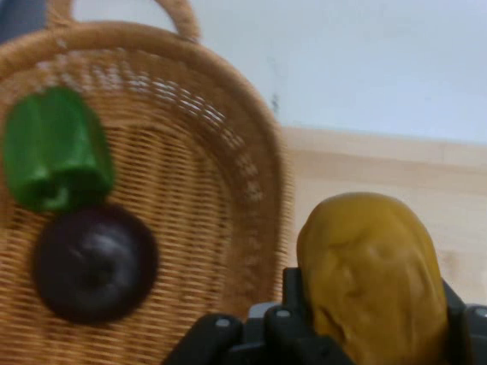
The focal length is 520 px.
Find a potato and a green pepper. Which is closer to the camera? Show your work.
Potato: pixel (372, 279), depth ≈ 14.2 cm
Green pepper: pixel (56, 150), depth ≈ 35.0 cm
Depths: 14.2 < 35.0
Closer to the camera: potato
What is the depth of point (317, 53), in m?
0.467
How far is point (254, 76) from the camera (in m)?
0.459
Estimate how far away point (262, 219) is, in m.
0.369
